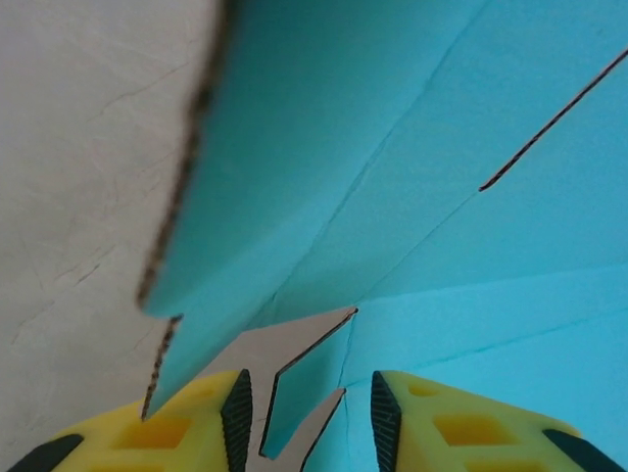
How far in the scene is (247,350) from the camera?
14.4 centimetres

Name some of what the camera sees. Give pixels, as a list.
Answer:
- box [445,147]

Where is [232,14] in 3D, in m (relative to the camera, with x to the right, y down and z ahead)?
(-0.036, -0.098, 0.176)

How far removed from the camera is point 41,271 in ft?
0.399

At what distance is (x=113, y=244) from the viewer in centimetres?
13.3

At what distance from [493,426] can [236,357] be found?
96mm

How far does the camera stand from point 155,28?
6.29 inches

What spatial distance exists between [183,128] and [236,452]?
0.120 metres

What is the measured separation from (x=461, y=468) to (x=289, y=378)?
0.333 ft

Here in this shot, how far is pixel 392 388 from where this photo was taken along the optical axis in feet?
0.251

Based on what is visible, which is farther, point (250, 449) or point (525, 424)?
point (250, 449)

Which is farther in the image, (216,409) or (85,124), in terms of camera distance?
(85,124)

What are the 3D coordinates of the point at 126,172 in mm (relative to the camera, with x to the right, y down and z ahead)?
(-67, -23, 141)

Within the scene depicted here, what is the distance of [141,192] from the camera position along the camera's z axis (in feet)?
0.463

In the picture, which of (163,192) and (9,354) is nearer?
(9,354)

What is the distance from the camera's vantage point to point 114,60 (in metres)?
0.149

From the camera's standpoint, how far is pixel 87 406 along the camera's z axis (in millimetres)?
119

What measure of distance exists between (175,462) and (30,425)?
8.7 cm
